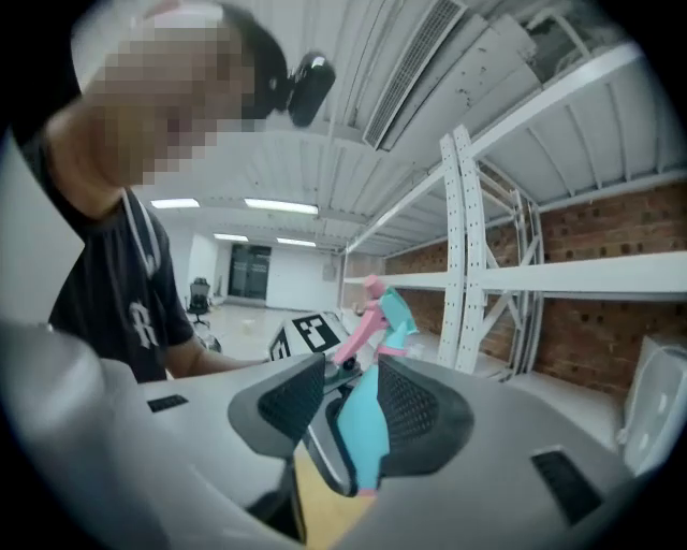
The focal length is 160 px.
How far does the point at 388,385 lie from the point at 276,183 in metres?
2.734

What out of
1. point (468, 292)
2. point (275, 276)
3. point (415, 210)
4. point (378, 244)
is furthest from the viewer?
point (275, 276)

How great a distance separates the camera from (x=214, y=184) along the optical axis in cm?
191.2

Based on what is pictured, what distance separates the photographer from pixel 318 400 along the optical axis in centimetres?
9.7

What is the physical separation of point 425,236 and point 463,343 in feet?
3.606

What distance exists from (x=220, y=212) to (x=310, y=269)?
366.4 centimetres

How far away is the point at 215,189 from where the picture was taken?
2047 millimetres

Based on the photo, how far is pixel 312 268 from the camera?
603.6 centimetres

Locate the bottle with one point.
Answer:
(363,424)

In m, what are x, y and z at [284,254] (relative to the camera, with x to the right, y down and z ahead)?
(-2.297, -0.810, 5.735)

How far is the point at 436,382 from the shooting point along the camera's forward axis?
59 millimetres

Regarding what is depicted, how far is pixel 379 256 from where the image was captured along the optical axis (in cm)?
213.9

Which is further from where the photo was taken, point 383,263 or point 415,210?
point 383,263

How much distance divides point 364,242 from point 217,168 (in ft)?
7.329

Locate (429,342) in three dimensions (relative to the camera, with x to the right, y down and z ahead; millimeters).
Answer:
(634, 508, 1116)

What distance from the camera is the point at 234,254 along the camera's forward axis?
5.197 metres

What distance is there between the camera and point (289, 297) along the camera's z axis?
226.78 inches

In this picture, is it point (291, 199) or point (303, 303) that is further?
point (303, 303)
